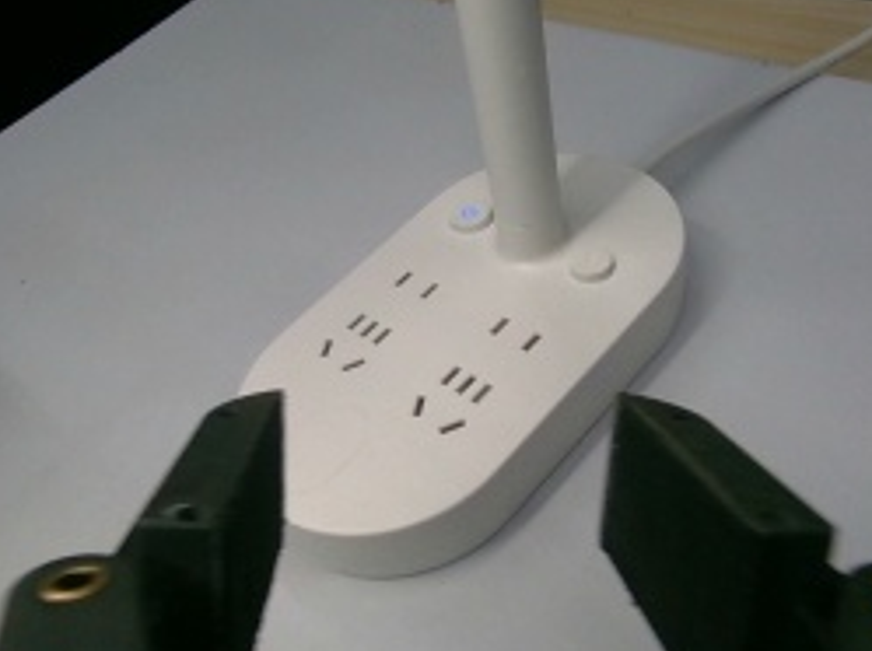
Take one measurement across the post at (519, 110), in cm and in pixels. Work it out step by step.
Actual size ≈ 2.0 cm
Edges: (479, 118), (547, 106)
Size in pixels = √((547 − 479)² + (118 − 106)²) = 69 px
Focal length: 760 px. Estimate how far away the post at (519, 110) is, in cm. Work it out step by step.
Distance = focal length × actual size / size in pixels = 760 × 2.0 / 69 = 22.0 cm
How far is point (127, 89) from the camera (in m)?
0.497
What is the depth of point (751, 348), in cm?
25.1
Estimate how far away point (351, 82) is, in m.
0.425
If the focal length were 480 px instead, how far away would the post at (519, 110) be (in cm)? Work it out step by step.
Distance = focal length × actual size / size in pixels = 480 × 2.0 / 69 = 13.9 cm
